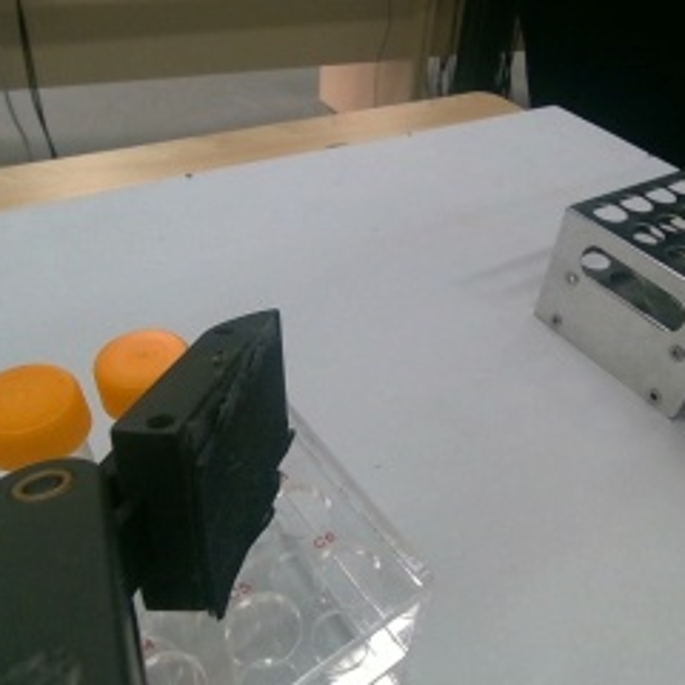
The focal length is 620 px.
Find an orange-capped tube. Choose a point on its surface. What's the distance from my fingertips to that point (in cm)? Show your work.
Where the fingertips would meet: pixel (482, 353), depth ≈ 11.2 cm
Orange-capped tube: pixel (141, 352), depth ≈ 13.9 cm
Ahead = object depth − fingertip depth = 13.9 − 11.2 = 2.7 cm
Right of the fingertips ≈ -7.4 cm
Down from the fingertips ≈ 0.0 cm
Total distance = √(ahead² + right² + down²) = √(2.7² + (-7.4)² + 0.0²) = 7.9 cm
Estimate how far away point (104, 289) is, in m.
0.339
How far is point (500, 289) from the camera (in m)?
0.390
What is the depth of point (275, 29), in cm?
154.3
